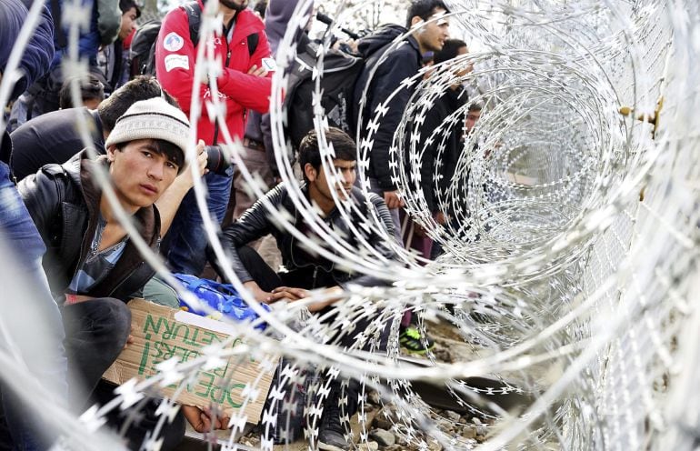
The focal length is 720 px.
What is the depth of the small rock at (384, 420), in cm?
412.9
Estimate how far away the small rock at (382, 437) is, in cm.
393.9
